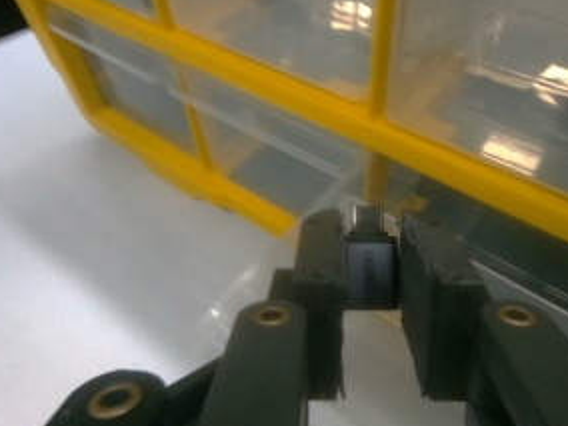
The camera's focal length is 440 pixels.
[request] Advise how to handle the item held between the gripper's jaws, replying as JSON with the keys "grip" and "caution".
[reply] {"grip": "hold gently by the sides of the body", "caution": "avoid knocking or bending the metal tip"}
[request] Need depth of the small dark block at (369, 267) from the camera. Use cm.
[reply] 9.3 cm
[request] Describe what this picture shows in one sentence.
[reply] A dark gripper holds a small grey and black item with a metal tip in front of a yellow-framed organizer with clear drawers on a white surface.
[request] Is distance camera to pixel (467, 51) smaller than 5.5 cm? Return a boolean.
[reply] False
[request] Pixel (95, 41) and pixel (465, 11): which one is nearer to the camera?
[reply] Pixel (465, 11)
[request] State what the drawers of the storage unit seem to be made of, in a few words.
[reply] Clear plastic
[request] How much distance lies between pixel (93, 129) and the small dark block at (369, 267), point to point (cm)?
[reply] 34.0 cm
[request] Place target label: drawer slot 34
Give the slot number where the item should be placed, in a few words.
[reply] Slot 34
